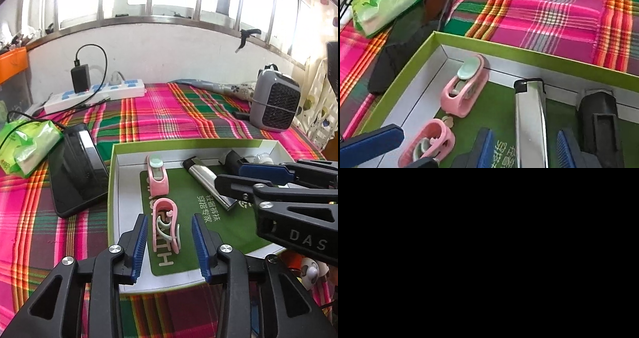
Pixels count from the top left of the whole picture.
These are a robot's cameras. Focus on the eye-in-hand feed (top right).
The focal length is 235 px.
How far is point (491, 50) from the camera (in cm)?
17.6
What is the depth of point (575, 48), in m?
0.202
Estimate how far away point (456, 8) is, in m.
0.261
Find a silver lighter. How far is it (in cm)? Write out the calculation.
Position in the image: (531, 129)
Edges: (515, 132), (546, 130)
Size in the image = √((546 − 515)² + (132 − 130)²) = 31 px
Physical size ≈ 2.0 cm
Depth = focal length × physical size / size in the image = 235 × 2.0 / 31 = 15.2 cm
